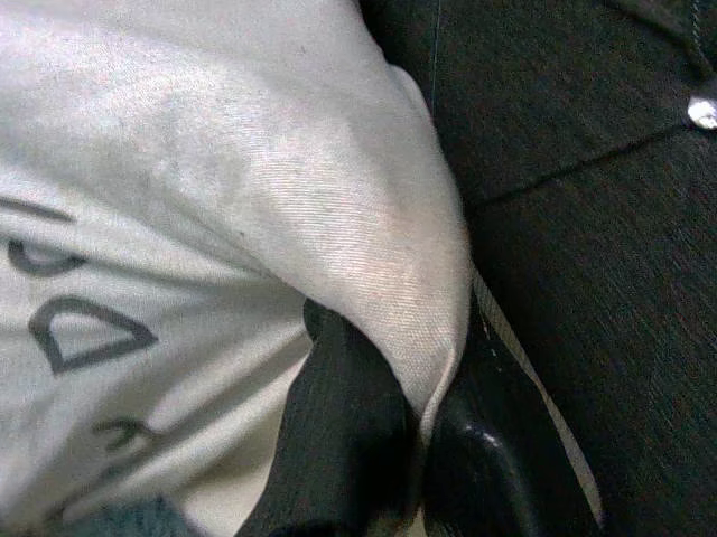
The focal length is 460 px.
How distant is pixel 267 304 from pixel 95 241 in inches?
1.47

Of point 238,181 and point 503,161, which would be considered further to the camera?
point 503,161

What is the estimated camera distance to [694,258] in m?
0.17

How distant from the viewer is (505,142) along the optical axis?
262 millimetres

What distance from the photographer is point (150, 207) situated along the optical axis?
0.09 metres

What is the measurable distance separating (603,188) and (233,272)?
0.18 metres

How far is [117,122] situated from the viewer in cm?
8.6

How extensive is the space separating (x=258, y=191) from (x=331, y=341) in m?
0.03

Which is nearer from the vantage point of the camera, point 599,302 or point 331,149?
point 331,149

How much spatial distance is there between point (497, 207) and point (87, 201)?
0.23m

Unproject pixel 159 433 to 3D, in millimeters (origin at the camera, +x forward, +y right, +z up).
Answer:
(105, -46, -39)

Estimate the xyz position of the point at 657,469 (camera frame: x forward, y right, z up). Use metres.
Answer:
(0.202, 0.130, -0.090)

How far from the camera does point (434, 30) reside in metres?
0.32

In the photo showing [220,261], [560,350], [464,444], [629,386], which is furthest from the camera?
[560,350]

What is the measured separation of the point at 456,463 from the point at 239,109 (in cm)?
6.5

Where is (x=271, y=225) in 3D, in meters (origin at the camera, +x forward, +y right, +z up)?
(0.073, -0.014, 0.006)

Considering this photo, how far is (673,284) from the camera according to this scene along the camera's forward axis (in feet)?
0.60

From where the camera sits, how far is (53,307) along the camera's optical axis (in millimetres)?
102

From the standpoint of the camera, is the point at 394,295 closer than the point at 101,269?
Yes

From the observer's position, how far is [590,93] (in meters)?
0.20

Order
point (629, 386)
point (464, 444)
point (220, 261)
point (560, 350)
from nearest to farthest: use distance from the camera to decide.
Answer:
point (464, 444), point (220, 261), point (629, 386), point (560, 350)

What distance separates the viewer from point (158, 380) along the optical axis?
102 millimetres

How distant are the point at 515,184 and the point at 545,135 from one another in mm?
33
